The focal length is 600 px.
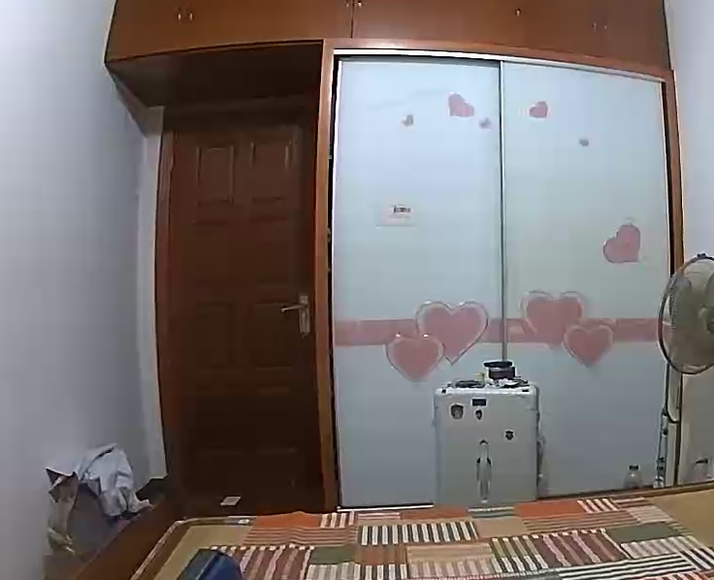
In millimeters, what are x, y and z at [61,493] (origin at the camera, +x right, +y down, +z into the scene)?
(-1087, 652, 1851)

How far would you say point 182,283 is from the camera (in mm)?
3003

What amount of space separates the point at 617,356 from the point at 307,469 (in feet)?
5.25

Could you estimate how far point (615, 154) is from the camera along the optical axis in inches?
93.86

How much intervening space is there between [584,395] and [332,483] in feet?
3.64

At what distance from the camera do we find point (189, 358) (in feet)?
9.78

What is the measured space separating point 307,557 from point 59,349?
1.40m

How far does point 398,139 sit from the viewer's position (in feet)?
7.94

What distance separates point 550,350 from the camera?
7.681 ft

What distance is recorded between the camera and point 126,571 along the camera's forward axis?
1.09 metres

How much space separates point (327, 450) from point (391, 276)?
734mm

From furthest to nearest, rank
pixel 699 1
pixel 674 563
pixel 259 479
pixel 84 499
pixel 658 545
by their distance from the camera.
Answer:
pixel 259 479
pixel 699 1
pixel 84 499
pixel 658 545
pixel 674 563

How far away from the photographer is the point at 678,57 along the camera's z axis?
231.2cm

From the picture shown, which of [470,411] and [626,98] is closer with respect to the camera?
[470,411]

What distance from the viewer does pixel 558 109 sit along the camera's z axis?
7.880ft

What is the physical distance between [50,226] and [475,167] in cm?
169.7

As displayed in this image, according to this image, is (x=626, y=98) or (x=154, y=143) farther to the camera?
(x=154, y=143)

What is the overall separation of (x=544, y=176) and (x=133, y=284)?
80.48 inches

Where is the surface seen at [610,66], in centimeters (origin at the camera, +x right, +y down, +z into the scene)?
(107.3, -104.9, 238.8)

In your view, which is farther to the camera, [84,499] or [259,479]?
[259,479]

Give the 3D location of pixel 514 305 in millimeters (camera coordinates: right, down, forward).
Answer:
(636, 56, 2363)

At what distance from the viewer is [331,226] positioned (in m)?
2.41

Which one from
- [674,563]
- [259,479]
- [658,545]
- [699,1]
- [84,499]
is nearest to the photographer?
[674,563]
